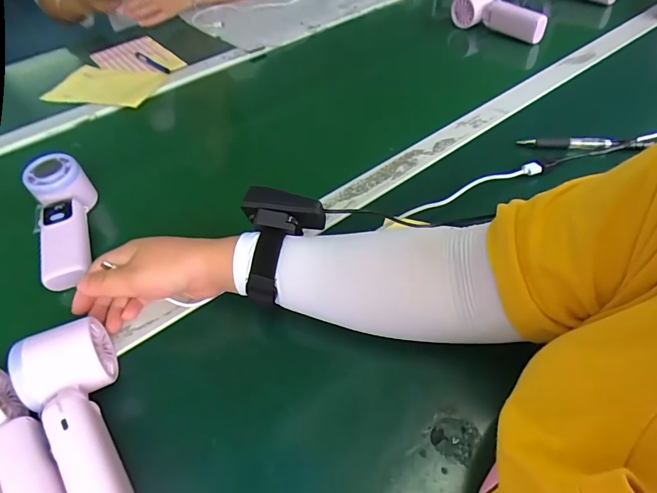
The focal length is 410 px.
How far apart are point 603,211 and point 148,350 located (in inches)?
13.77

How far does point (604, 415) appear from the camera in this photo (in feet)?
0.587

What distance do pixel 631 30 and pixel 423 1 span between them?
393mm

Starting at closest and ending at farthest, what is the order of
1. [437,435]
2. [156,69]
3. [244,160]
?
[437,435]
[156,69]
[244,160]

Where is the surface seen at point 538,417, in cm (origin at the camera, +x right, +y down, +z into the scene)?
(10.3, 8.4, 20.1)

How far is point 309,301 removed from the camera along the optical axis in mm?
329

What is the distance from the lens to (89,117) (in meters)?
0.646

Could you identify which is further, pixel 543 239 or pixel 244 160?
pixel 244 160

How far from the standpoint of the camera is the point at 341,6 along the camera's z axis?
88.3 centimetres

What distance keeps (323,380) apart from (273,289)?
0.102m

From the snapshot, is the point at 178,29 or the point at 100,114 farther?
the point at 178,29

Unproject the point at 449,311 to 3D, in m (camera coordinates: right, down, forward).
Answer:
(0.086, 0.046, 0.292)

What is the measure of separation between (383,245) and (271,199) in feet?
0.344

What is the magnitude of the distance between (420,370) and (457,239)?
11.7cm

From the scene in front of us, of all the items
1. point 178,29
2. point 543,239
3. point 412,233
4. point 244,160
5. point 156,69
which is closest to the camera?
point 543,239

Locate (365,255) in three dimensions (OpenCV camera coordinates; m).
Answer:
(0.028, 0.007, 0.313)

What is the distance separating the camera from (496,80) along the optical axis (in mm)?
803

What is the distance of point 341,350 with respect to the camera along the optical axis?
1.206 feet

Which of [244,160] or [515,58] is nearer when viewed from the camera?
[515,58]

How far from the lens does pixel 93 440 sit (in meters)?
0.267

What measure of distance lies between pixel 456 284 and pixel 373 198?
0.617 ft

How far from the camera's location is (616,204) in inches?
8.26

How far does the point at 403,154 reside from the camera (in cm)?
49.2
